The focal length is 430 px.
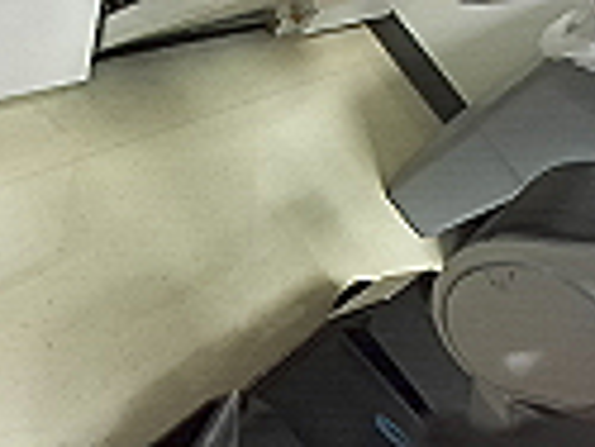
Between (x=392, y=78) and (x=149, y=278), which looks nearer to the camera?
(x=149, y=278)

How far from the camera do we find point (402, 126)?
57.25 inches

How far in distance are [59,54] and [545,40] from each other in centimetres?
84.8

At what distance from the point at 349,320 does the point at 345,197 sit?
1.834ft

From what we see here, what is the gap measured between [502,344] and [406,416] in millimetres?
367

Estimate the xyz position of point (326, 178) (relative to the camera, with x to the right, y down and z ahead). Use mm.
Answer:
(77, -122, 1160)

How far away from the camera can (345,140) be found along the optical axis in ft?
4.16

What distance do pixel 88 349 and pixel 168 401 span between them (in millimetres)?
161

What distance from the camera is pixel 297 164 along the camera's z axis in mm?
1129

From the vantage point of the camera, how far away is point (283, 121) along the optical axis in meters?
1.17

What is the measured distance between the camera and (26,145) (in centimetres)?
80.1

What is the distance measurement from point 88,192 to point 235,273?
0.32m

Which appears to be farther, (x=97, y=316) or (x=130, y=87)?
(x=130, y=87)

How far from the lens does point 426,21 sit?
4.733ft

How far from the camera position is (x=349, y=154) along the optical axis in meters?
1.25

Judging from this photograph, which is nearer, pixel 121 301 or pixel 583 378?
pixel 583 378

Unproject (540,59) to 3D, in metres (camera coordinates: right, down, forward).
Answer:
(0.464, -0.315, 0.822)

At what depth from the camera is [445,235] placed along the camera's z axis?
1.30m

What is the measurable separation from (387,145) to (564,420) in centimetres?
117.3

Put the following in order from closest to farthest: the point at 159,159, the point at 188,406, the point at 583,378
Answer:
the point at 583,378 < the point at 188,406 < the point at 159,159

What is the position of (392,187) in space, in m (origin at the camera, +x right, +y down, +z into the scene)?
(0.269, -0.101, 1.220)

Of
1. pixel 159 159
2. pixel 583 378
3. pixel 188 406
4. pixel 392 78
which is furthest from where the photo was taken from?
pixel 392 78

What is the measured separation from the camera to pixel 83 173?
832mm
